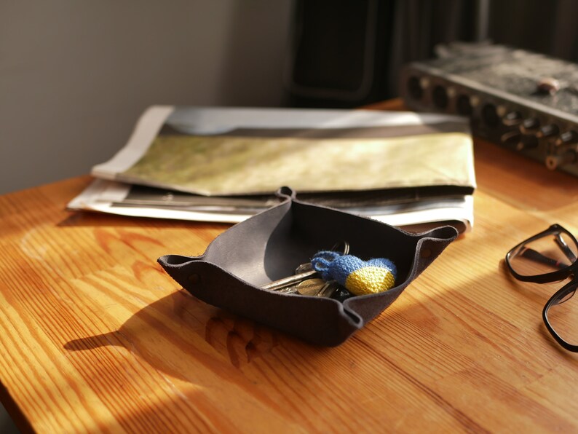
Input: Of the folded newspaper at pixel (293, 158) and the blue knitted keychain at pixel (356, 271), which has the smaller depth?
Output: The blue knitted keychain.
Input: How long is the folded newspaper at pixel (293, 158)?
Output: 325 mm.
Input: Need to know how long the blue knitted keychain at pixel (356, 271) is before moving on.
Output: 58 mm.
